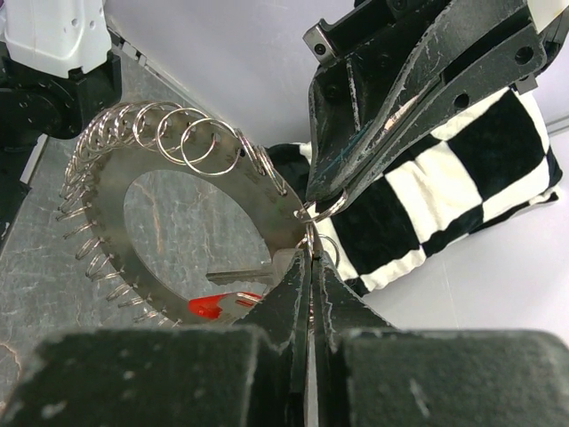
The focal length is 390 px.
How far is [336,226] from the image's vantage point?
2.253 feet

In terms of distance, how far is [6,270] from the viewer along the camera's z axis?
0.384 m

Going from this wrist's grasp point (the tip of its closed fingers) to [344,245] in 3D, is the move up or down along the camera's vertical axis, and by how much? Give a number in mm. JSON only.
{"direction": "down", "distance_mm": 40}

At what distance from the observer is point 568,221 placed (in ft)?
2.386

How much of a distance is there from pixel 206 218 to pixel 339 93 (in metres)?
0.466

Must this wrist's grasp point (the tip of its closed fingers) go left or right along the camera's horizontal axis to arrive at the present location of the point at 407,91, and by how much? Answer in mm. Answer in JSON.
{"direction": "right", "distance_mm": 41}

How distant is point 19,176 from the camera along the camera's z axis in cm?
41.5

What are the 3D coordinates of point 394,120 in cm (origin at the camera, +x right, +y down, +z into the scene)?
(4.7, -3.9, 16.0)

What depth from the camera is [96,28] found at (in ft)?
1.091

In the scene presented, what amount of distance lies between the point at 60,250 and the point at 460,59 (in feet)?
1.400

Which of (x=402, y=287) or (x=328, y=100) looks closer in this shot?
(x=328, y=100)

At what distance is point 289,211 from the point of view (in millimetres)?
154

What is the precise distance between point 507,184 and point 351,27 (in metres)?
0.626

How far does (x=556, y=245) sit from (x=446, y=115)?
73.7 cm

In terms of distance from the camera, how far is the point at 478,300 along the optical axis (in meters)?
0.776

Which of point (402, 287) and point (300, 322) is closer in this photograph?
point (300, 322)

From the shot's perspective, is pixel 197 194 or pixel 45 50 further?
pixel 197 194

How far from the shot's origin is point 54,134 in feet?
1.185

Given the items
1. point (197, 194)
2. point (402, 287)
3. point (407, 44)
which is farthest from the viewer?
point (402, 287)

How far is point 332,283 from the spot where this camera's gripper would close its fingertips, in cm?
4.4

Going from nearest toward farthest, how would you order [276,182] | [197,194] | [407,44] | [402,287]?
1. [276,182]
2. [407,44]
3. [197,194]
4. [402,287]

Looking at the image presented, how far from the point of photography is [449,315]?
0.799 metres

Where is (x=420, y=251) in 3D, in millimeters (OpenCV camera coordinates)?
(262, 73, 720)

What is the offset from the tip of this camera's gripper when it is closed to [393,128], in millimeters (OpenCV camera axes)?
(35, -53, 11)

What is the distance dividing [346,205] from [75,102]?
28.7 centimetres

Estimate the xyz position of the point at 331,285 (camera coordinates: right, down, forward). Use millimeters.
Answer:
(13, 19, 104)

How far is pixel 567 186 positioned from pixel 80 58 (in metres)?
0.871
